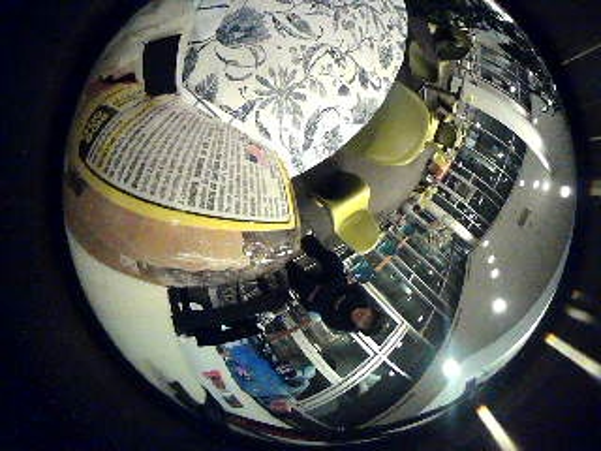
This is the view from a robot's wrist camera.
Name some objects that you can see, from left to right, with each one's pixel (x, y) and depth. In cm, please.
yellow-green chair: [344, 196]; 142.8 cm
yellow-green chair: [404, 124]; 60.8 cm

